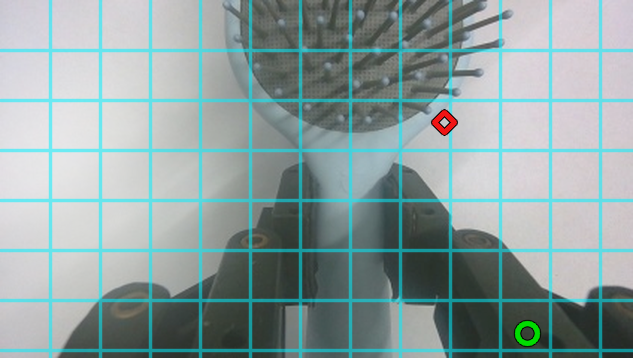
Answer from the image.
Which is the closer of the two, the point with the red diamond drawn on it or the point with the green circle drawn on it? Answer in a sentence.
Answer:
Checking the point with the red diamond drawn on it against the point with the green circle drawn on it, the one with less depth is the point with the green circle drawn on it.
